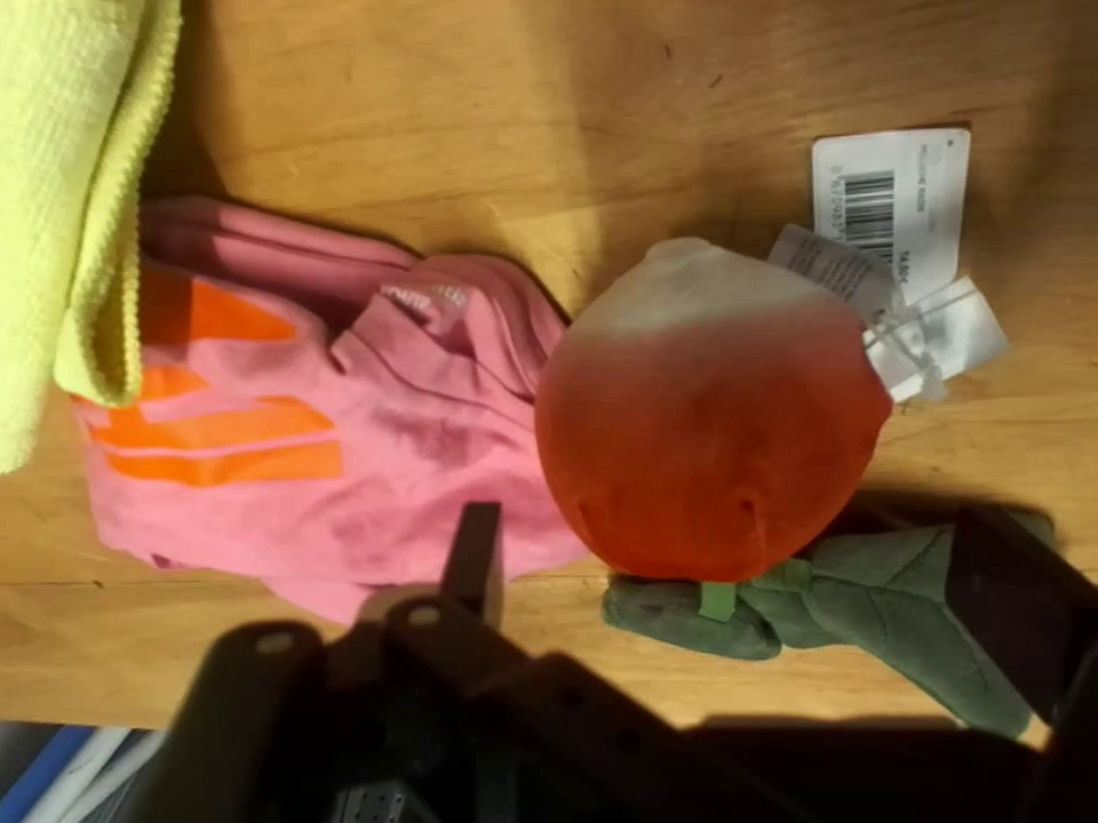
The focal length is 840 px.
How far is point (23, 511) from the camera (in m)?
0.381
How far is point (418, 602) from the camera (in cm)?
11.6
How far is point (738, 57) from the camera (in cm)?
18.1
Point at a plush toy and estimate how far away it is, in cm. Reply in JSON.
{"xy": [713, 398], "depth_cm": 16.6}
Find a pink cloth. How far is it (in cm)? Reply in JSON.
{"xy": [408, 358], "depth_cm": 20.7}
